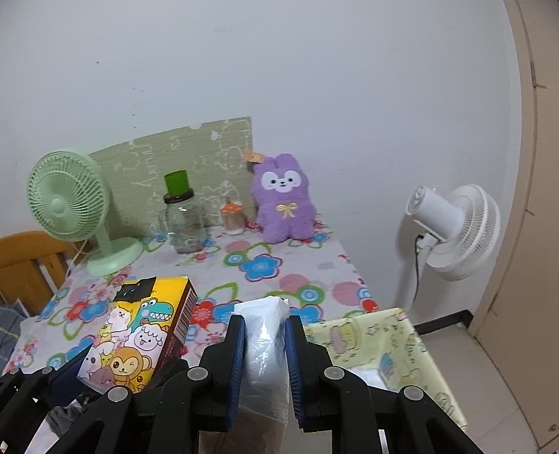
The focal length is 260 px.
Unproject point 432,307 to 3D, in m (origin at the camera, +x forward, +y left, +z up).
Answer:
(1.026, -0.726, -0.352)

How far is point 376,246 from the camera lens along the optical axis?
2.670 ft

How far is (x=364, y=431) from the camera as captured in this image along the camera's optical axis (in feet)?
0.156

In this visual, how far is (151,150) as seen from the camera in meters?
0.604

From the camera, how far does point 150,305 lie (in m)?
0.121

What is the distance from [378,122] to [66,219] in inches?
31.54

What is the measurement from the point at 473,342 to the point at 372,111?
123.9cm

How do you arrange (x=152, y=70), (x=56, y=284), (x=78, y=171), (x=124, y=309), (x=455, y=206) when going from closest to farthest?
(x=124, y=309)
(x=78, y=171)
(x=152, y=70)
(x=455, y=206)
(x=56, y=284)

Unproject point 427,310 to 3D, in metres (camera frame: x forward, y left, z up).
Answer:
(1.032, -0.704, -0.369)

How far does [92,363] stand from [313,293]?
365 mm

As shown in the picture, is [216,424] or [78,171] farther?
[78,171]

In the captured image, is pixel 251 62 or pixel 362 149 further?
pixel 362 149

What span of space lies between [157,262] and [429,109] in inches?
34.13

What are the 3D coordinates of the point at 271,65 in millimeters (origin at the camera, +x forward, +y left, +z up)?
(560, 14, 407)

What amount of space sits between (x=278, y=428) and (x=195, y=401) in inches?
1.97

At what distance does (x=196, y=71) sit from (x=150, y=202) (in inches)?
14.73

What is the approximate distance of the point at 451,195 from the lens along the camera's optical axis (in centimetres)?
65.1

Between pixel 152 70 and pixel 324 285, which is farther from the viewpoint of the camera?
pixel 152 70

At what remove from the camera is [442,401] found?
0.143 meters

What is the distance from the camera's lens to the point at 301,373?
75mm

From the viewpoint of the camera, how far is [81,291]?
463mm

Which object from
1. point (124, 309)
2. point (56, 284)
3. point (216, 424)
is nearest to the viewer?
point (216, 424)

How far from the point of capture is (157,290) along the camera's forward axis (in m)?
0.130
